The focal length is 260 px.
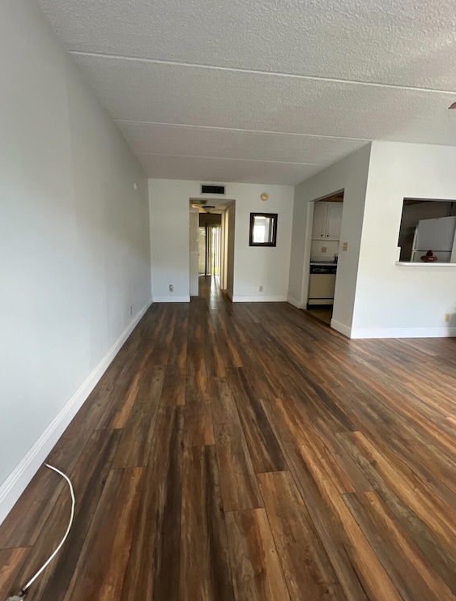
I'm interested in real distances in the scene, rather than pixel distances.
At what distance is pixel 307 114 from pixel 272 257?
3.24 m

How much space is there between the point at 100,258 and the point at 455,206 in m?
5.45

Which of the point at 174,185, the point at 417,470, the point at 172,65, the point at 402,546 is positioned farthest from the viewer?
the point at 174,185

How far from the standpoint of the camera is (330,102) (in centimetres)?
223

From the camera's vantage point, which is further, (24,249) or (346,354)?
(346,354)

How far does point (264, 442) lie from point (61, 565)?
3.47 feet

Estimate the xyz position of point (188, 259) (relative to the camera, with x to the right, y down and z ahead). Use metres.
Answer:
(-0.82, -0.84, 5.25)

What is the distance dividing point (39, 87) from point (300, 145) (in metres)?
2.75

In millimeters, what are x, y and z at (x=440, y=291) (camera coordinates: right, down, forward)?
(2860, -131, 3545)

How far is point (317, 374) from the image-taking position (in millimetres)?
2509

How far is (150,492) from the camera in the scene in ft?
4.14

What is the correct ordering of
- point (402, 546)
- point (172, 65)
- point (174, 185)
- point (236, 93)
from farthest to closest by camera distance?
point (174, 185), point (236, 93), point (172, 65), point (402, 546)

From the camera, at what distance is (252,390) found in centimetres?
218

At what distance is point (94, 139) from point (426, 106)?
9.53 ft

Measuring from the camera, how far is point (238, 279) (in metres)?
5.52

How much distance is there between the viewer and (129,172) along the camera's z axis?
11.1 ft

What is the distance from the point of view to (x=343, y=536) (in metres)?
1.10

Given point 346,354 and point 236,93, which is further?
point 346,354

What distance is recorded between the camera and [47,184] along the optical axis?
1.44m

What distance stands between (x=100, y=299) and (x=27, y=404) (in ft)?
3.82

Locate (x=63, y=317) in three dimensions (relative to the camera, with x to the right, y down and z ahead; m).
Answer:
(-1.06, 0.10, 1.65)

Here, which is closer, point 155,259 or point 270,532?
point 270,532

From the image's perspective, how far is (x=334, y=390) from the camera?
224 cm
